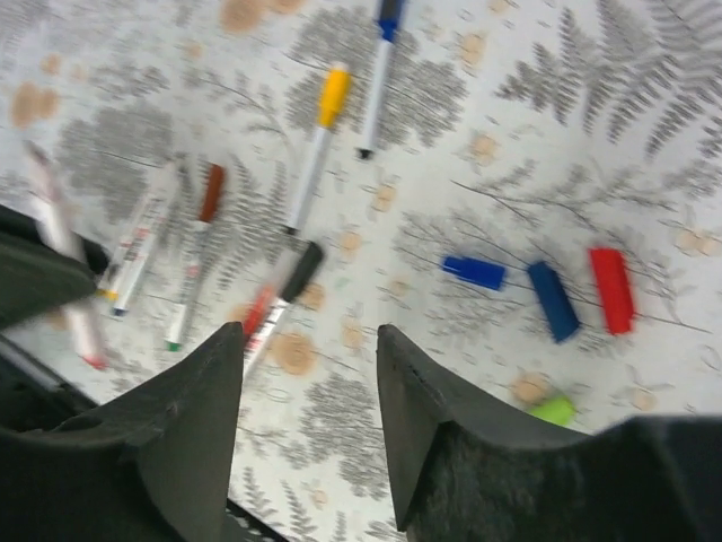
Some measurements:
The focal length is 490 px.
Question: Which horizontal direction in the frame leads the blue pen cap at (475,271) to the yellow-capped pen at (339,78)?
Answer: left

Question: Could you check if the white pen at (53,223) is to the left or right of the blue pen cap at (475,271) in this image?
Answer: left

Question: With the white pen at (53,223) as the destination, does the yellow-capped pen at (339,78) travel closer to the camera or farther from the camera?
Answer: closer

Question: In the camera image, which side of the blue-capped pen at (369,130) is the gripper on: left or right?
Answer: left

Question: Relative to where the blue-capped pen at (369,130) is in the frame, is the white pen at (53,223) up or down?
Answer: down

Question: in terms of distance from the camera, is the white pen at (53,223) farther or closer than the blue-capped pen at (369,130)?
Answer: closer

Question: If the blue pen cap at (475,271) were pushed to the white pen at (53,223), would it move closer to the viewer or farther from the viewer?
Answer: closer

